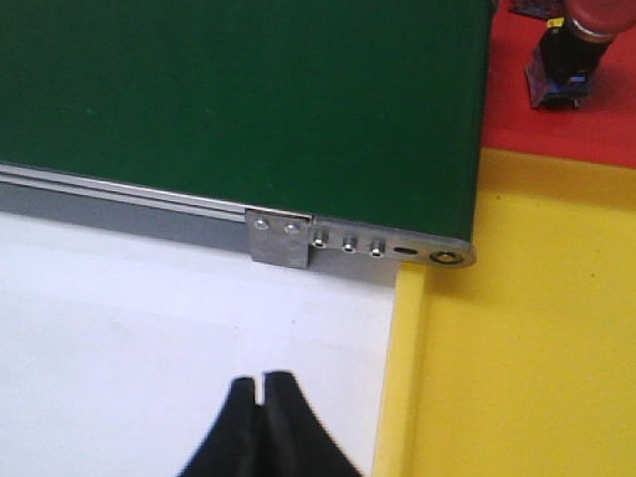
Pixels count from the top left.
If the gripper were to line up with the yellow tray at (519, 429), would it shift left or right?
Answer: right
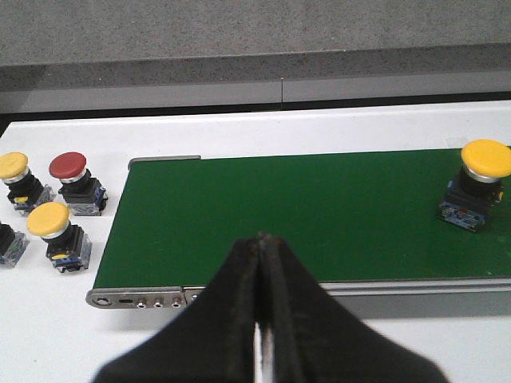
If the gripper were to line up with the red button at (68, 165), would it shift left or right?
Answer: left
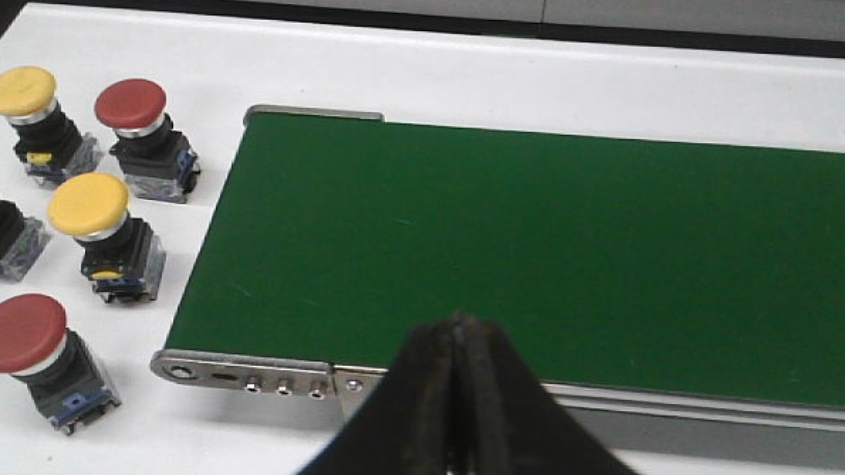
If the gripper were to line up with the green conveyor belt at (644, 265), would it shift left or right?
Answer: right
